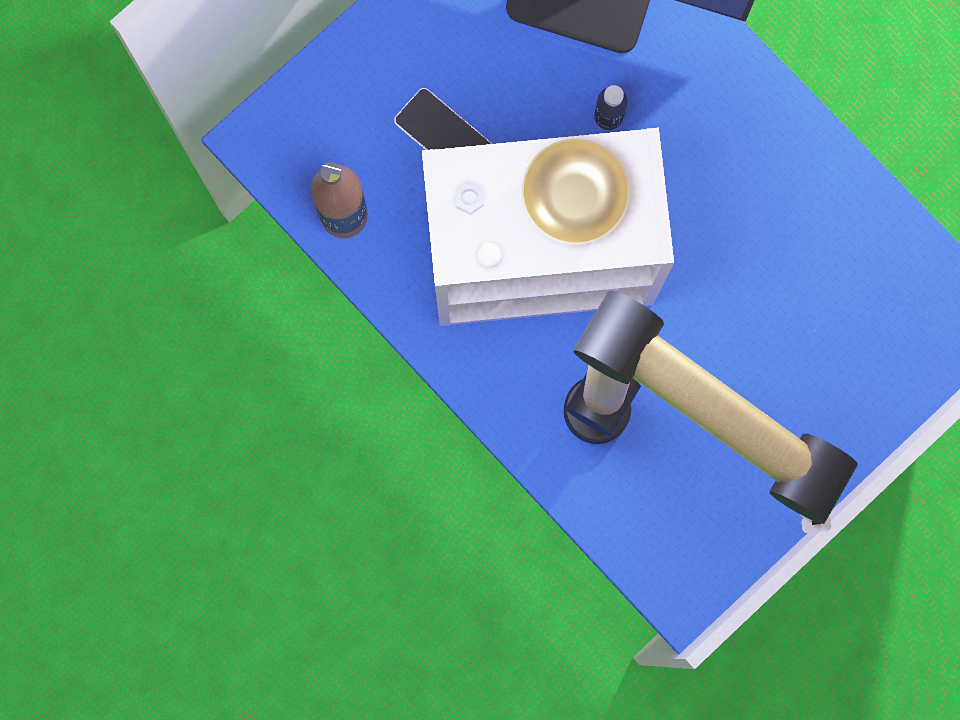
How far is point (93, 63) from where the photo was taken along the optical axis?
427.5 centimetres

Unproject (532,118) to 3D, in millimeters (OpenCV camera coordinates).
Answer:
(84, -387, 3339)

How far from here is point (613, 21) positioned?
3.351 m

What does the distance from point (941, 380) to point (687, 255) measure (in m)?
0.445

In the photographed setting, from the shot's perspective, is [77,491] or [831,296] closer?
[831,296]

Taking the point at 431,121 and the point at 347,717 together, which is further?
the point at 347,717

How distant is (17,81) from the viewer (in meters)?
4.270

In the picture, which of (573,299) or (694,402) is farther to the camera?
(573,299)

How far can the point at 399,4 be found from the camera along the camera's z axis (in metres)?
3.365

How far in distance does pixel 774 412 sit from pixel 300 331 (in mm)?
1247

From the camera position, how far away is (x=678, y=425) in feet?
10.730

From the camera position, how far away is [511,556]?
4.135 meters

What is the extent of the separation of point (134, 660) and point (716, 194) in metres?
1.571

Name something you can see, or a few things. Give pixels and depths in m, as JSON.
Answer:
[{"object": "bowl", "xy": [575, 191], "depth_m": 2.947}]

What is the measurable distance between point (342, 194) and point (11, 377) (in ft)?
4.424

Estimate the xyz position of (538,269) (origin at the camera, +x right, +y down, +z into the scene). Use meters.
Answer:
(0.082, -0.128, 2.935)

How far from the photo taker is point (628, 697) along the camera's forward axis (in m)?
4.097

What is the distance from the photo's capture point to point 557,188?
116.04 inches
